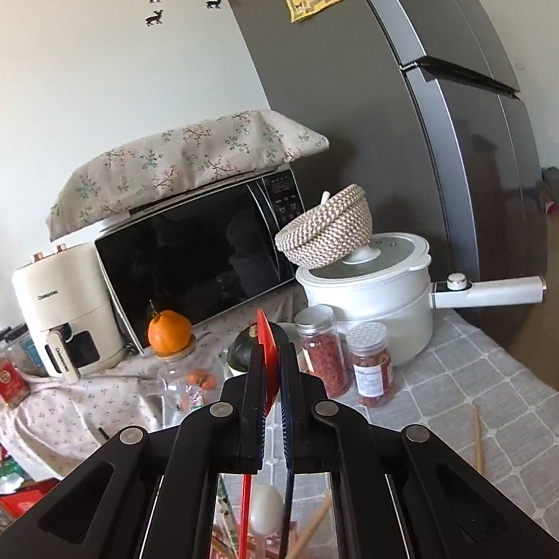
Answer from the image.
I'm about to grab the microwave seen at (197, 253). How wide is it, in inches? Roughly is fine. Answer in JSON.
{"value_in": 10}
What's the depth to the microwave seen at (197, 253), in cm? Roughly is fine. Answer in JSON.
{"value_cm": 57}
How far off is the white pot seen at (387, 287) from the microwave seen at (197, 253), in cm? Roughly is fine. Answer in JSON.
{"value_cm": 37}
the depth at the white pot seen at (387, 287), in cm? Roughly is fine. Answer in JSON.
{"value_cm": 39}
